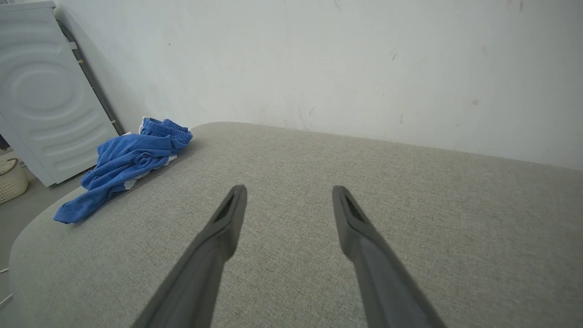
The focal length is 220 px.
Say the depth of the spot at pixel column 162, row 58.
Somewhere near 84.7 cm.
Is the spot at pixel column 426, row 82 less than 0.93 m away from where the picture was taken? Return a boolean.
True
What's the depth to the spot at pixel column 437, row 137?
It's about 46.4 cm away.
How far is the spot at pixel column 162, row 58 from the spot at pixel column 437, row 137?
Somewhere around 94.8 cm.
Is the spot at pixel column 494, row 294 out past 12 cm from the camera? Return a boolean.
True
